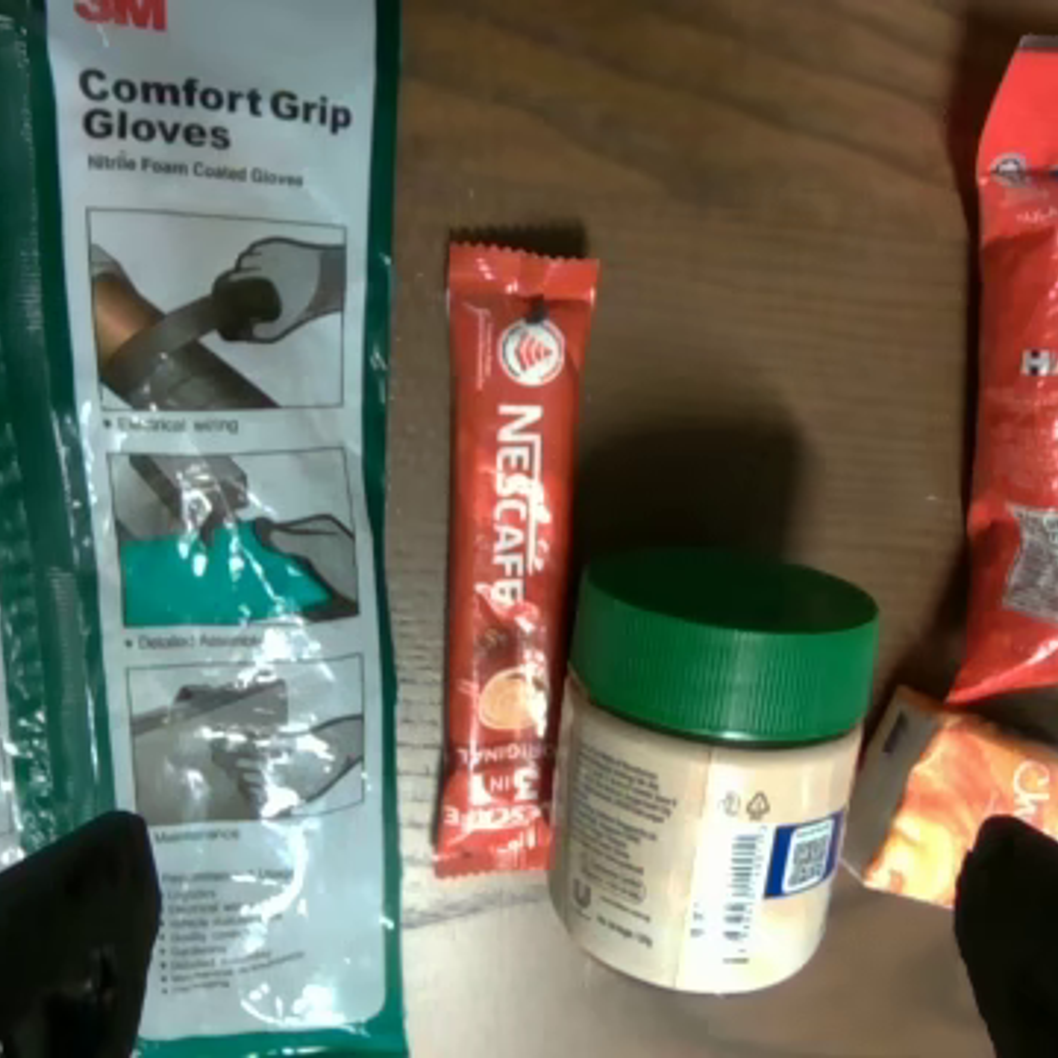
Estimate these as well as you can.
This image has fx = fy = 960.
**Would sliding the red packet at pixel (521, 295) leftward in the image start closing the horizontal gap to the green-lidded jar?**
No

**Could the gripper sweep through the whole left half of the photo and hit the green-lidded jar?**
No

